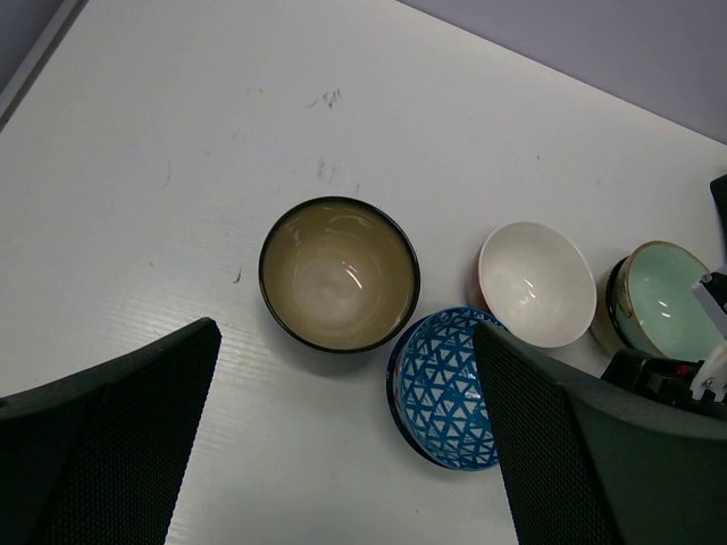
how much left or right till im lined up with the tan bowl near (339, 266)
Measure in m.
0.016 left
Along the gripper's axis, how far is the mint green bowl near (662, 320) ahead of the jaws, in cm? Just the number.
16.4
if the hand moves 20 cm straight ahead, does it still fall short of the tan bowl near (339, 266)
no
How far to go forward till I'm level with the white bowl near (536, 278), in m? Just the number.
0.192
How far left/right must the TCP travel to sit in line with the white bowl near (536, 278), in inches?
6.8 right
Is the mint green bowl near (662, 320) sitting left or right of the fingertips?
right
